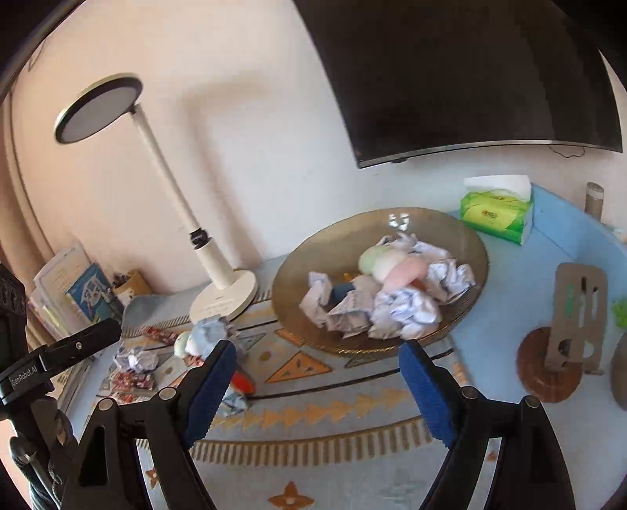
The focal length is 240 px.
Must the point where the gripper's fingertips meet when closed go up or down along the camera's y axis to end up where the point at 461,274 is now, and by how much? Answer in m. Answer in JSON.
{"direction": "up", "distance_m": 0.040}

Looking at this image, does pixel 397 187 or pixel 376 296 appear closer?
pixel 376 296

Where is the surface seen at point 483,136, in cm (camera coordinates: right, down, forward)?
(27.0, -22.7, 27.1)

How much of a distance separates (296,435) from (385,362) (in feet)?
0.410

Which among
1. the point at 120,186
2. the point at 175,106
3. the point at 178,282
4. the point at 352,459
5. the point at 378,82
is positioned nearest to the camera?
the point at 352,459

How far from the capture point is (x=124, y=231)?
1.543 ft

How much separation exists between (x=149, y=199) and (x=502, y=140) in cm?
71.5

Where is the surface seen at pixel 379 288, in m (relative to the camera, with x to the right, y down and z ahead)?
(0.079, 0.014, 0.296)

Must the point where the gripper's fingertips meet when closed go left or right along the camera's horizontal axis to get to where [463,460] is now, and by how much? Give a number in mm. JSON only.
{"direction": "right", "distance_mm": 37}

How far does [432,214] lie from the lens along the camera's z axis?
0.323 meters

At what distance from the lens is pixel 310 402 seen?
0.238m

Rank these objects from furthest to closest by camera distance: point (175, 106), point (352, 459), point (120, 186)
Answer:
point (120, 186) → point (175, 106) → point (352, 459)

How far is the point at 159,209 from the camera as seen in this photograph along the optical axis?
447mm

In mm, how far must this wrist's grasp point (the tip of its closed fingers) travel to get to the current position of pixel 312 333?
139

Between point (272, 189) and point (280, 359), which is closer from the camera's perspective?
point (280, 359)

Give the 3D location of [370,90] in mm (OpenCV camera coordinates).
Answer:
(74, -257, 254)

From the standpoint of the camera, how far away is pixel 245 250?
51.5cm

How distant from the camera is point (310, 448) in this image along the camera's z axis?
19.2 centimetres

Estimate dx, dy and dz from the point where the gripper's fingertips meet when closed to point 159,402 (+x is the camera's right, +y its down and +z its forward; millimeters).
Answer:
(-54, 6, -69)

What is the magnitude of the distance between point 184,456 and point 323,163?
17.81 inches

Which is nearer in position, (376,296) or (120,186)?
(376,296)

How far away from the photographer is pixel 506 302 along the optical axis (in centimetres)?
24.1

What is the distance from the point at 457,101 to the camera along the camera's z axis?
0.246 meters

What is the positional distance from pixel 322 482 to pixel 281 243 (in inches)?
17.28

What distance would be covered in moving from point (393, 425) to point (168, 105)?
0.615m

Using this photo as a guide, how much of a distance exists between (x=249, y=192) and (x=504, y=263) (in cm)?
47.2

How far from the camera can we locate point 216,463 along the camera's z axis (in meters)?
0.195
